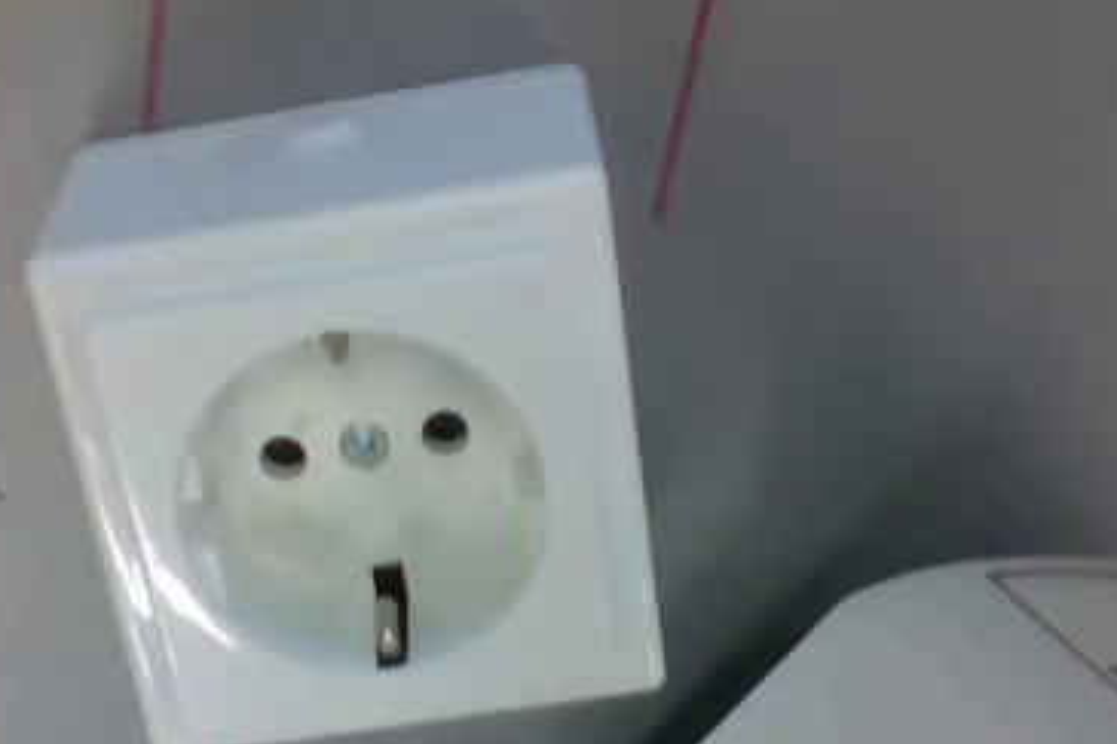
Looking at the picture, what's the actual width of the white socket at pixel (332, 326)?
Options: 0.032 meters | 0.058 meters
0.058 meters
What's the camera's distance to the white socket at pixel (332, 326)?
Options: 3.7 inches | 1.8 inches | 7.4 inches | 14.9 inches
7.4 inches
